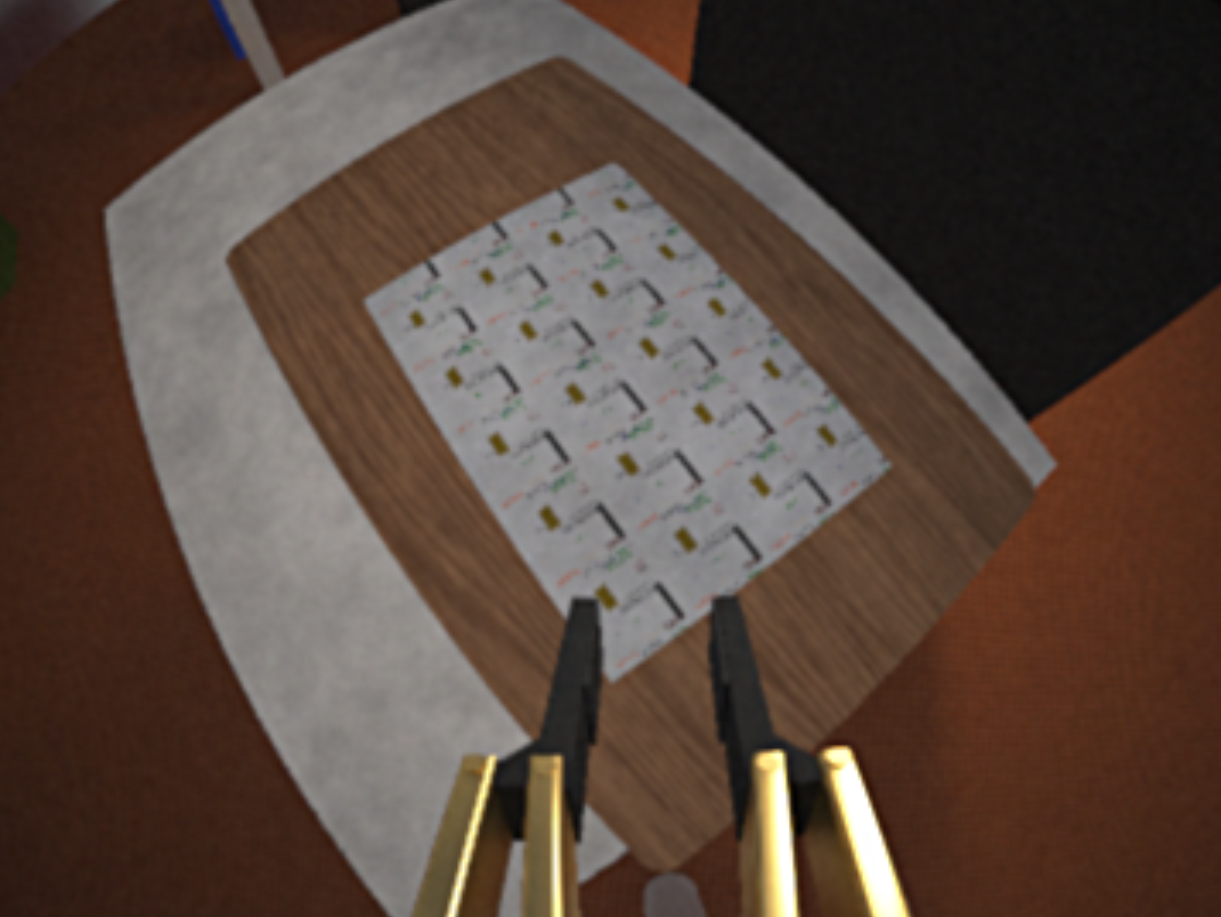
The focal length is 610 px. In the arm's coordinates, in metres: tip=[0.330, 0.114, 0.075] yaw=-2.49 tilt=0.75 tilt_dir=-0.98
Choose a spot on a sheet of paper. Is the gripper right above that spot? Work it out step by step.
Sheet of paper: pixel (624, 408)
Where the gripper would land, going straight down: (640, 644)
Gap right in the image ≈ -0.008 m
Gap up in the image ≈ 0.136 m
Image right, in the arm's axes = (cos(yaw), sin(yaw)) = (cos(-2.49), sin(-2.49)) = (-0.795, -0.606)
Image up, in the arm's axes = (-sin(yaw), cos(yaw)) = (0.606, -0.795)
Move = gap right × image right + gap up × image up = -0.008 × (-0.795, -0.606) + 0.136 × (0.606, -0.795) = (0.089, -0.103) m
Target = tip + move = (0.330, 0.114) + (0.089, -0.103) = (0.419, 0.011) m
Distance to move = √(0.089² + (-0.103)²) = 0.136 m
Lined up (within 0.02 m)? 0.136 ≥ 0.02, so no
